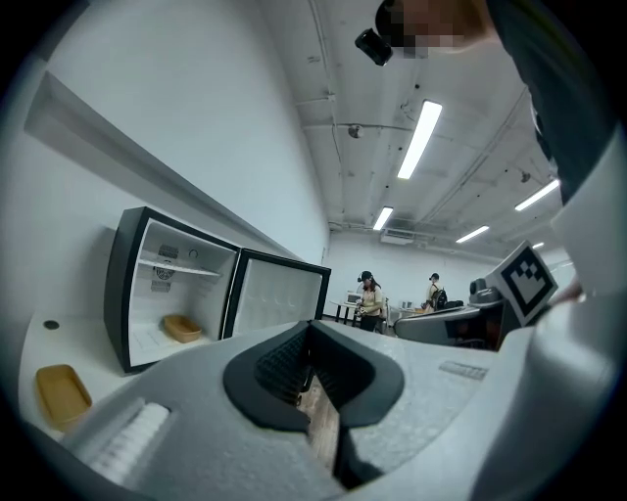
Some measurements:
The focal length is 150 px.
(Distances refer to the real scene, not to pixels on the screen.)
The distance of the spot at column 392, row 165 from the spot at column 185, row 274 is about 3.1 meters.
The estimated distance from the spot at column 252, row 231 to the spot at column 362, row 266 is 3.9 meters.
Relative to the camera, the spot at column 252, row 231 sits at a depth of 1.3 meters.
The depth of the spot at column 412, row 204 is 3.1 meters.
The z-distance from the camera to the spot at column 185, row 274 is 0.6 meters.
